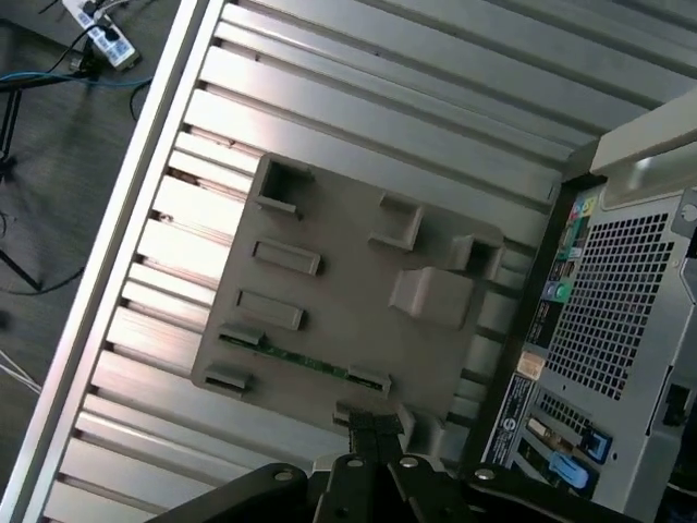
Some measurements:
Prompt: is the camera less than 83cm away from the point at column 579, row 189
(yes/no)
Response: Yes

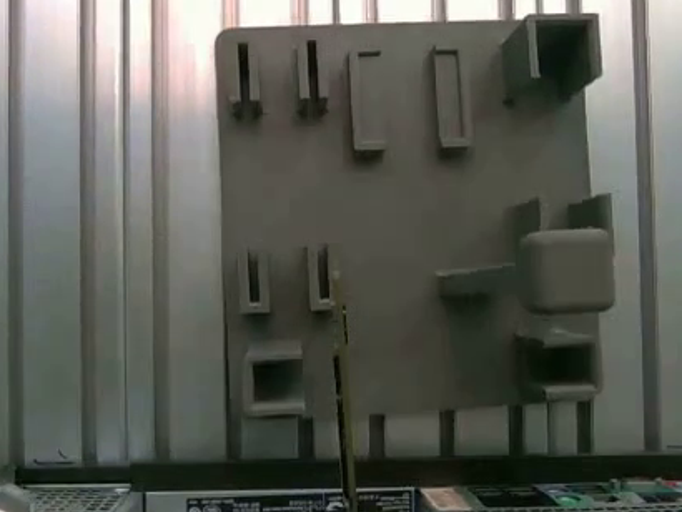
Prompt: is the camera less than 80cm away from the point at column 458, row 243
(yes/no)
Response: Yes

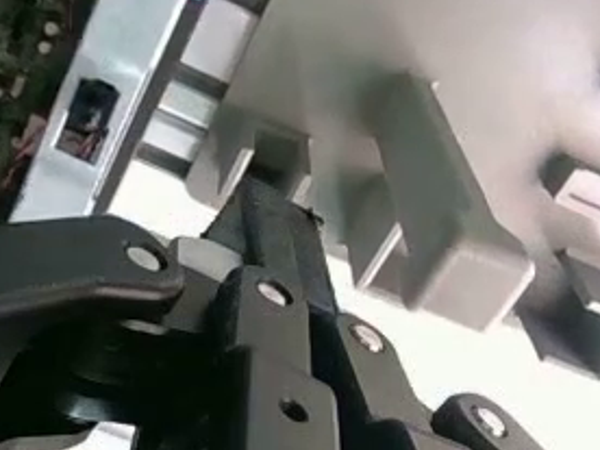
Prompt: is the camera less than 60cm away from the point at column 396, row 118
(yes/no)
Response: Yes

